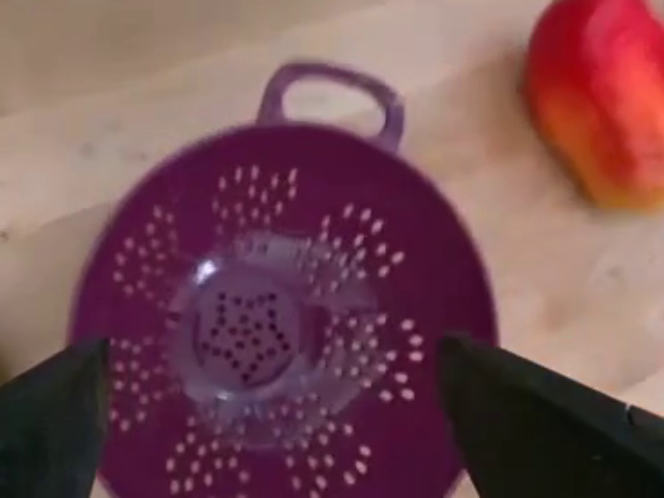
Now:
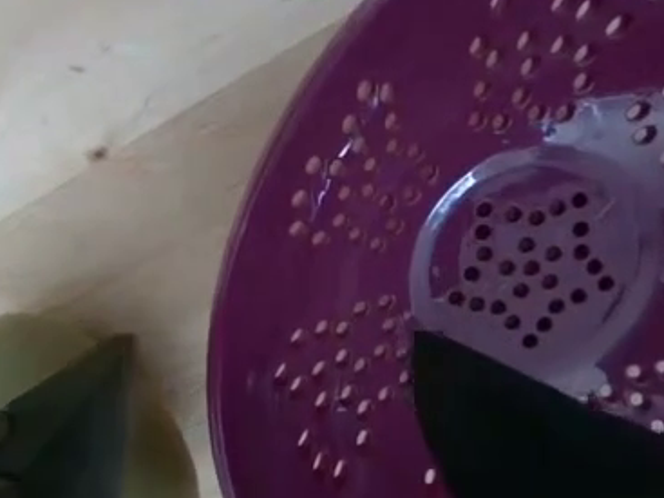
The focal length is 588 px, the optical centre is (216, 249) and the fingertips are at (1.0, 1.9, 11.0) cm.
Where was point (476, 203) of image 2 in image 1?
[218, 291]
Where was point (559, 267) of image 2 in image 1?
[261, 334]
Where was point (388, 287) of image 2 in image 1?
[166, 332]
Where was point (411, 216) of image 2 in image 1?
[178, 292]
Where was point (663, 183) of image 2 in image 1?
[310, 293]
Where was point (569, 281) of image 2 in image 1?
[266, 342]
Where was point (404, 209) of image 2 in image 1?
[174, 287]
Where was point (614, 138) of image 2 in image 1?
[286, 265]
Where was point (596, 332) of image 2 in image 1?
[280, 374]
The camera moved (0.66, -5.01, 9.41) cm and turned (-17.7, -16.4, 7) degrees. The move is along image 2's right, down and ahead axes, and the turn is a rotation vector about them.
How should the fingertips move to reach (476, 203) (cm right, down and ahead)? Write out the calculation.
Match in image 1: (218, 291)
Lens distortion: small
Without the rotation = (218, 291) rotated by (17.7, 16.4, -7) degrees = (388, 92)
Disparity in y = 92 - 203 = -111 px
Pixels from centre = 92 - 249 = -157 px
Depth = (focal length * move down - pixels from centre * move ahead) / disparity = (588 * (-5.01) - (-157) * 9.41) / (-111) = (-2945.88 - (-1477.37)) / (-111) = -1468.51 / (-111) = 13.2 cm
Right of the camera = (x - centre x) * depth / focal length = (476 - 216) * 13.2 / 588 = 5.8 cm
Down from the camera = (y - centre y) * depth / focal length = (203 - 249) * 13.2 / 588 = -1.0 cm
Offset = (right, down, depth) - fingertips = (5.8, -1.0, 13.2) - (1.0, 1.9, 11.0) = (4.8, -2.9, 2.2) cm
If I closed now, would that point be between the fingertips? no
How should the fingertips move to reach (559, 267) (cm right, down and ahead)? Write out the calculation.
Match in image 1: (261, 334)
Lens distortion: small
Without the rotation = (261, 334) rotated by (17.7, 16.4, -7) degrees = (440, 132)
Disparity in y = 132 - 267 = -135 px
Pixels from centre = 132 - 249 = -117 px
Depth = (focal length * move down - pixels from centre * move ahead) / disparity = (588 * (-5.01) - (-117) * 9.41) / (-135) = (-2945.88 - (-1100.97)) / (-135) = -1844.91 / (-135) = 13.7 cm
Right of the camera = (x - centre x) * depth / focal length = (559 - 216) * 13.7 / 588 = 8.0 cm
Down from the camera = (y - centre y) * depth / focal length = (267 - 249) * 13.7 / 588 = 0.4 cm
Offset = (right, down, depth) - fingertips = (8.0, 0.4, 13.7) - (1.0, 1.9, 11.0) = (7.0, -1.5, 2.7) cm
If I closed now, would that point be between the fingertips? no
